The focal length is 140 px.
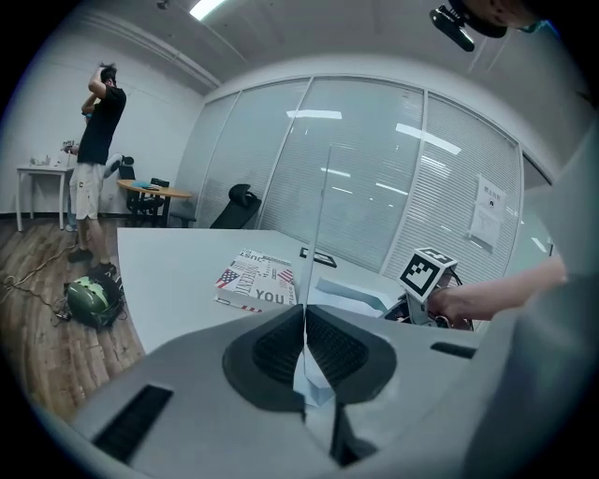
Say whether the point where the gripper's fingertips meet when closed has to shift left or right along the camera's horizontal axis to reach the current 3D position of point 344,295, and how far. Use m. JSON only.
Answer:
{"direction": "right", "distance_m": 0.119}

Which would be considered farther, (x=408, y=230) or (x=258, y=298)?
(x=408, y=230)

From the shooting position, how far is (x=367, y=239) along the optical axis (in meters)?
0.920

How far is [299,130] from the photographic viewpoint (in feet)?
3.515

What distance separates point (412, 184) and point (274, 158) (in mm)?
1120

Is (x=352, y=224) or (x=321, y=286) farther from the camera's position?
(x=352, y=224)

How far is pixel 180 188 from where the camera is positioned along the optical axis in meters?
1.838

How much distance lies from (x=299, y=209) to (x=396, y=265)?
0.816 meters

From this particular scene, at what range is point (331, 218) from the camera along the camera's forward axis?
1006mm

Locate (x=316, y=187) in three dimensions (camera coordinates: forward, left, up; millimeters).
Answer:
(1038, -112, 374)

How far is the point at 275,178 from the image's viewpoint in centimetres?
116.8

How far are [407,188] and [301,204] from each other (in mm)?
777

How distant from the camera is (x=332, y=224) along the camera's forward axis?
1005 mm

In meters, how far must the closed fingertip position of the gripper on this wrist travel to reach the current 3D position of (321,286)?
0.316

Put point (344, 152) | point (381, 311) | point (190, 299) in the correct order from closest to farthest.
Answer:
point (190, 299), point (381, 311), point (344, 152)

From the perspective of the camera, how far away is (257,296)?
262 millimetres

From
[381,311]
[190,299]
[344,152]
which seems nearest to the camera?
[190,299]

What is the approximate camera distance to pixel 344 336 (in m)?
0.061

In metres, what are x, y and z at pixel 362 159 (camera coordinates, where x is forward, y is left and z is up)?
(0.905, -0.439, 0.560)

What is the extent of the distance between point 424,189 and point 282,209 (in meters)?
1.080

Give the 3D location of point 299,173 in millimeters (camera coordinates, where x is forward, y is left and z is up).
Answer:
(1084, 17, 510)

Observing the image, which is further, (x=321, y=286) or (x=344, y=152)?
(x=344, y=152)

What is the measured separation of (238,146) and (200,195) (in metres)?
0.815

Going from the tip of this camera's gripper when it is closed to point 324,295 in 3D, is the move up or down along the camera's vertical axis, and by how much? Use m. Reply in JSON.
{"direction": "down", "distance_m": 0.117}

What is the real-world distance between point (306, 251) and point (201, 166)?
1920 mm

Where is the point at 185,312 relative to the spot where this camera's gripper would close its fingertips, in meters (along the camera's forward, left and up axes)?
(0.075, 0.208, -0.077)

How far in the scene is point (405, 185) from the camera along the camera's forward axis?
2.652 ft
